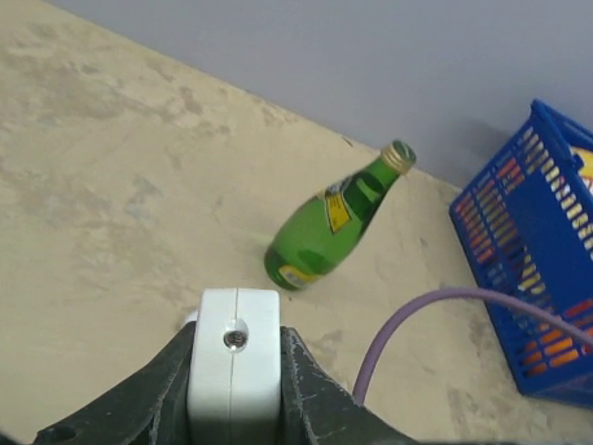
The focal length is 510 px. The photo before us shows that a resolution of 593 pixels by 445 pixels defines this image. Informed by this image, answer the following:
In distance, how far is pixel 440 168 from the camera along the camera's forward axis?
0.890 m

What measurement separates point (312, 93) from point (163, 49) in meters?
0.216

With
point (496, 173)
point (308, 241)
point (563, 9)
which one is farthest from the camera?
point (496, 173)

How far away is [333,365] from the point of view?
49.3 cm

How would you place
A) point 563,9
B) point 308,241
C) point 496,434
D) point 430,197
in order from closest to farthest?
point 308,241, point 496,434, point 563,9, point 430,197

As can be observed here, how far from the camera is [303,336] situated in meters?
0.495

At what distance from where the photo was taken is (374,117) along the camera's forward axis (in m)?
0.789

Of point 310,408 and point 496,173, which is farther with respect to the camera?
point 496,173

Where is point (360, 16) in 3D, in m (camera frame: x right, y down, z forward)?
(0.081, -0.263, 0.663)

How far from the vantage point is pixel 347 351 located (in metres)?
0.518

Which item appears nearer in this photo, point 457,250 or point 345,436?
point 345,436

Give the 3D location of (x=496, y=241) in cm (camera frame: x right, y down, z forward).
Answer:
(28.6, 2.8, 73.7)

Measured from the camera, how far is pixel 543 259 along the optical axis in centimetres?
65.9

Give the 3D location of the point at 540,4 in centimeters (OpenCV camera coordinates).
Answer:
(31.5, -28.1, 68.2)

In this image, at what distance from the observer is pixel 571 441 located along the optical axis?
25.31 inches

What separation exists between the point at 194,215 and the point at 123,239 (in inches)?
3.51

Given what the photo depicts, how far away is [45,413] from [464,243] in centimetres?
64.6

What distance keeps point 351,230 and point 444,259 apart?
12.97 inches

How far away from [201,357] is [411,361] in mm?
495

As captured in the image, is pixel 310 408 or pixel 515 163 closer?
pixel 310 408

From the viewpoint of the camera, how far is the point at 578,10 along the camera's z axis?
0.696 metres

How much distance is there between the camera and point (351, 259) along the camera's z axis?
61.7 centimetres

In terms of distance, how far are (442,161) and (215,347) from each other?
0.822 meters
